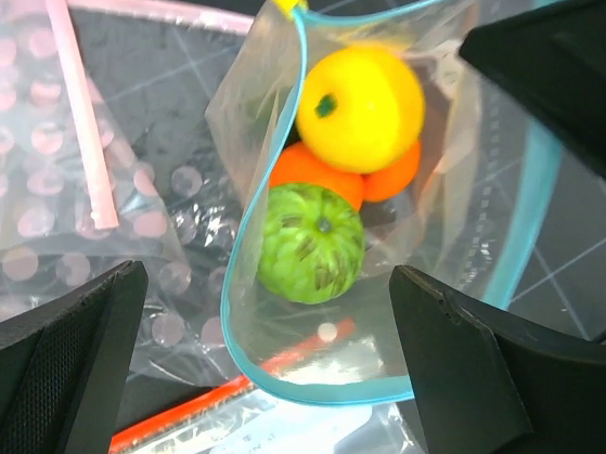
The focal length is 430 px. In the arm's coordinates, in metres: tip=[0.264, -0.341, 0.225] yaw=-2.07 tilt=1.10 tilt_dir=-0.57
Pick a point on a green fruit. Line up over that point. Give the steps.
Green fruit: at (313, 244)
Where the gripper would land: (234, 298)
Offset right in the picture: about 0.034 m
Offset up in the picture: about 0.023 m
Picture right, in the arm's axes = (cos(yaw), sin(yaw)) = (cos(-2.07), sin(-2.07)) = (-0.479, -0.878)
Picture up, in the arm's axes = (-sin(yaw), cos(yaw)) = (0.878, -0.479)
Move = offset right * picture right + offset up * picture up = 0.034 * (-0.479, -0.878) + 0.023 * (0.878, -0.479) = (0.004, -0.041) m
Goal = tip + move = (0.264, -0.341) + (0.004, -0.041) = (0.268, -0.382) m
Length of the move = sqrt(0.004^2 + (-0.041)^2) = 0.041 m
Already lined up (within 0.02 m)? 0.041 >= 0.02, so no
